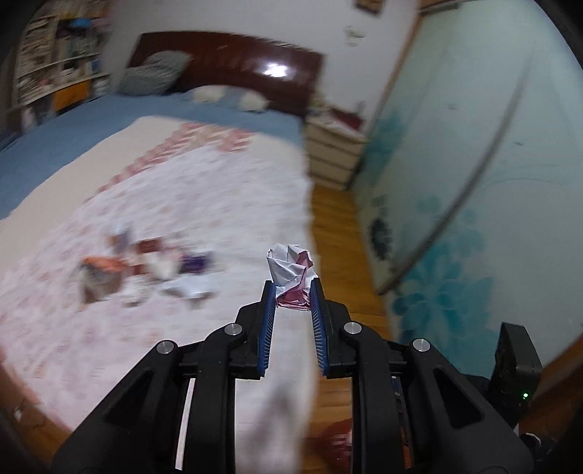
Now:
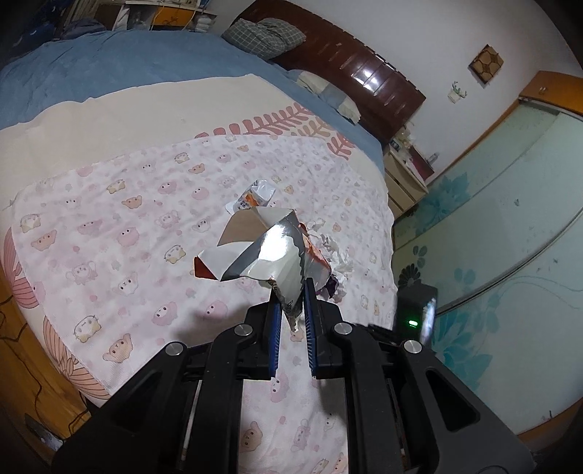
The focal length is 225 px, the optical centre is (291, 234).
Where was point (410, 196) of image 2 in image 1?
[350, 153]
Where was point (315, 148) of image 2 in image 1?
[202, 157]
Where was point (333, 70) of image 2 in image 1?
[227, 73]
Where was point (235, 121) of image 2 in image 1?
[117, 173]
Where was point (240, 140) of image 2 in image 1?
[120, 187]
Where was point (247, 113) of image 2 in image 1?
[131, 158]
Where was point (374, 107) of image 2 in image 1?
[279, 87]
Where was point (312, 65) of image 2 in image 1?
[205, 78]
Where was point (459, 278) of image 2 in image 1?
[423, 210]
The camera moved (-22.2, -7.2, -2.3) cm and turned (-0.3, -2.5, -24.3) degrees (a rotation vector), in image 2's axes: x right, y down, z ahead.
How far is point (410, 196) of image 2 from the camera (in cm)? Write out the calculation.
Match in image 1: (350, 153)
Lens distortion: too large to triangulate
Depth ≈ 168.9 cm
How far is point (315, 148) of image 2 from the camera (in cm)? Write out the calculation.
Match in image 1: (202, 157)
Lens distortion: too large to triangulate
Depth ≈ 72.7 cm
